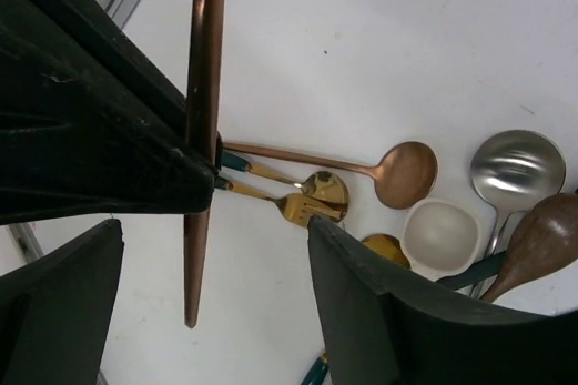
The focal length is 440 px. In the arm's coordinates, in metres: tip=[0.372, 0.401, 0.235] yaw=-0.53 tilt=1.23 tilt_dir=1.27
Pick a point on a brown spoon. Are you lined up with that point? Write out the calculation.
Brown spoon: pixel (547, 239)
Where the gripper would land, going straight down: (215, 226)
Gap right in the picture: about 0.100 m
Gap up in the picture: about 0.005 m (as if seen from straight overhead; perspective puts the point's pixel below the landing spot)
Picture right, in the arm's axes = (cos(yaw), sin(yaw)) = (cos(-0.53), sin(-0.53)) = (0.863, -0.506)
Picture up, in the arm's axes = (-sin(yaw), cos(yaw)) = (0.506, 0.863)
Move = gap right * picture right + gap up * picture up = 0.100 * (0.863, -0.506) + 0.005 * (0.506, 0.863) = (0.089, -0.046) m
Target = tip + move = (0.372, 0.401) + (0.089, -0.046) = (0.461, 0.355) m
Distance to move = sqrt(0.089^2 + (-0.046)^2) = 0.100 m
Lined up (within 0.02 m)? 0.100 >= 0.02, so no
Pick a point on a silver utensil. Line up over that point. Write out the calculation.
Silver utensil: pixel (518, 166)
Where the gripper would land, going straight down: (215, 226)
Gap right in the picture: about 0.093 m
Gap up in the picture: about 0.049 m
Picture right, in the arm's axes = (cos(yaw), sin(yaw)) = (cos(-0.53), sin(-0.53)) = (0.863, -0.506)
Picture up, in the arm's axes = (-sin(yaw), cos(yaw)) = (0.506, 0.863)
Move = gap right * picture right + gap up * picture up = 0.093 * (0.863, -0.506) + 0.049 * (0.506, 0.863) = (0.105, -0.005) m
Target = tip + move = (0.372, 0.401) + (0.105, -0.005) = (0.477, 0.396) m
Distance to move = sqrt(0.105^2 + (-0.005)^2) = 0.105 m
Lined up before moving (within 0.02 m)? 0.105 >= 0.02, so no
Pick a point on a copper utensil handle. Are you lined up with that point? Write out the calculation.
Copper utensil handle: pixel (249, 149)
Where the gripper would land, going straight down: (215, 226)
Gap right in the picture: about -0.101 m (as if seen from straight overhead; perspective puts the point's pixel right of the landing spot)
Gap up in the picture: about 0.104 m
Picture right, in the arm's axes = (cos(yaw), sin(yaw)) = (cos(-0.53), sin(-0.53)) = (0.863, -0.506)
Picture up, in the arm's axes = (-sin(yaw), cos(yaw)) = (0.506, 0.863)
Move = gap right * picture right + gap up * picture up = -0.101 * (0.863, -0.506) + 0.104 * (0.506, 0.863) = (-0.035, 0.141) m
Target = tip + move = (0.372, 0.401) + (-0.035, 0.141) = (0.337, 0.542) m
Distance to move = sqrt((-0.035)^2 + 0.141^2) = 0.145 m
Lined up (within 0.02 m)? 0.145 >= 0.02, so no
